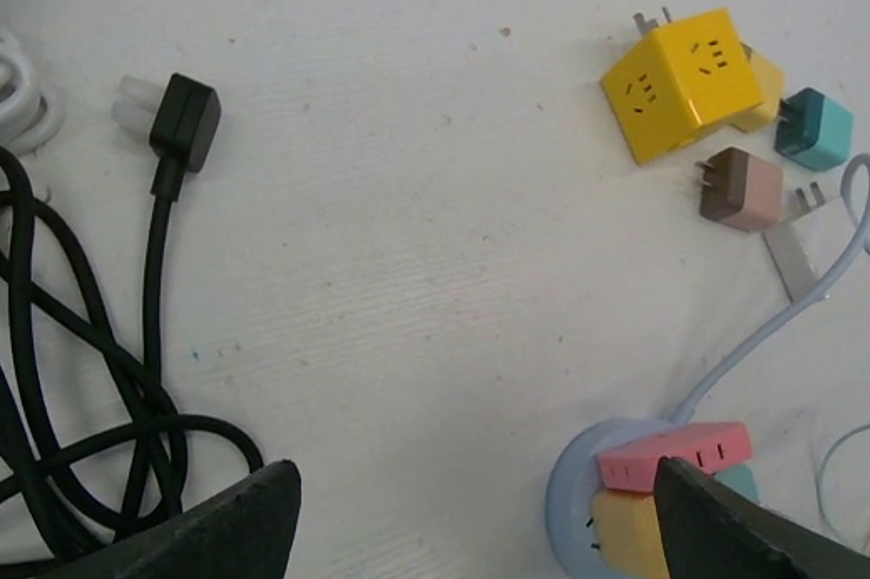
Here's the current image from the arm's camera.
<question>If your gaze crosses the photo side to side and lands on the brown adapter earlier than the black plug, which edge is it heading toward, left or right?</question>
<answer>left</answer>
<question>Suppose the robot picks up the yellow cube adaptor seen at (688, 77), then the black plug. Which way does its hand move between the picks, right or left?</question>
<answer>left</answer>
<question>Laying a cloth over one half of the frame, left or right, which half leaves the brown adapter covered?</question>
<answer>right</answer>
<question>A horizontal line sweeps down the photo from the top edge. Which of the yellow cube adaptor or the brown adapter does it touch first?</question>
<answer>the yellow cube adaptor</answer>
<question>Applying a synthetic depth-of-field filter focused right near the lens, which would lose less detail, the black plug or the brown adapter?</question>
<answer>the black plug</answer>
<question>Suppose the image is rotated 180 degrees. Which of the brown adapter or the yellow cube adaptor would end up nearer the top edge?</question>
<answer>the brown adapter</answer>
